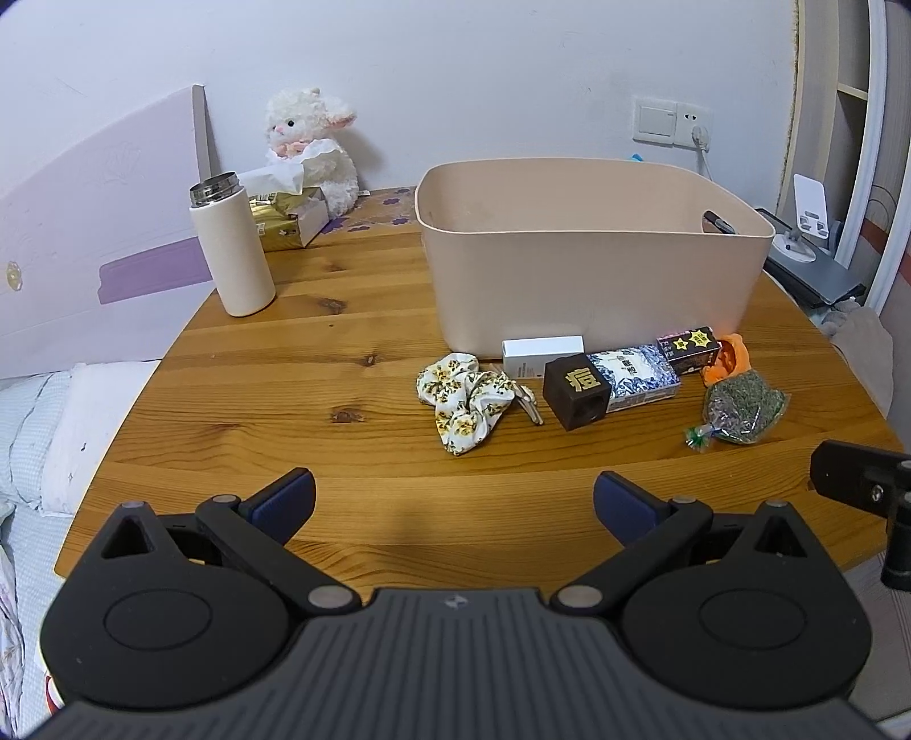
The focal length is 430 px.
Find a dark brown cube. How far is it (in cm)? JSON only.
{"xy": [575, 390], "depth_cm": 26.7}
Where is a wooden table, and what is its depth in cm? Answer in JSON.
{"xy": [319, 353], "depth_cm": 36.7}
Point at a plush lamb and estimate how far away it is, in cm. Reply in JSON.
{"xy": [316, 145], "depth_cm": 56.0}
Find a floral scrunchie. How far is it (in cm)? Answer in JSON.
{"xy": [464, 401], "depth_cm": 27.9}
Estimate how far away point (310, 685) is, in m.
0.040
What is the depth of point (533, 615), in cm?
5.5
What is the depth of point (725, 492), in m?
0.227
